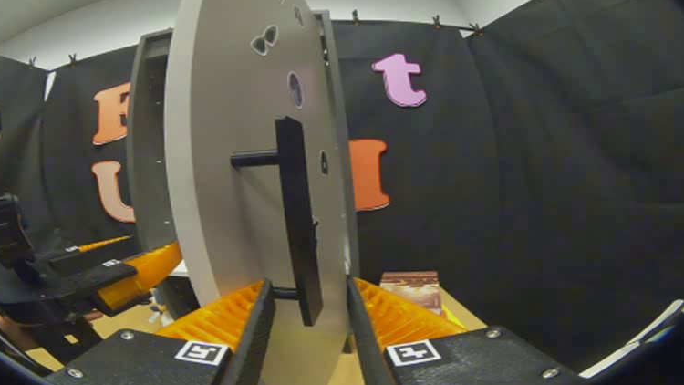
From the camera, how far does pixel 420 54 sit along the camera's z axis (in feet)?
2.912

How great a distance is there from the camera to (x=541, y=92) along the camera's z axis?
757mm

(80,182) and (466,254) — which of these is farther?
(466,254)

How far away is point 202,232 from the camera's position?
103mm

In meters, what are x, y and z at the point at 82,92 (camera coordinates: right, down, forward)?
(-0.755, -0.320, 0.547)

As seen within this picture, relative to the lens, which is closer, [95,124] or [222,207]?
[222,207]

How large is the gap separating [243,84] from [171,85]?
47mm

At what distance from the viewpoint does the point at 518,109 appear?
2.781 feet

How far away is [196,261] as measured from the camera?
0.105 metres

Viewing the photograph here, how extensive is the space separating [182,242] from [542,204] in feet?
3.387

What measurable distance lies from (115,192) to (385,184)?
784 mm

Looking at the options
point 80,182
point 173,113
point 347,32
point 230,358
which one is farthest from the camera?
point 347,32

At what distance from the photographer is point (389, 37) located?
870mm

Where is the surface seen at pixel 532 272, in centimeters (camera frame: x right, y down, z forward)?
(68.4, 33.2, 84.5)

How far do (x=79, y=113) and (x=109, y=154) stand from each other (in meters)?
0.187

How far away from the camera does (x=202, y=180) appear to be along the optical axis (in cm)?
10.5

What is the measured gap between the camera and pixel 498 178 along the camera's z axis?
37.68 inches

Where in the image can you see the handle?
[297,218]
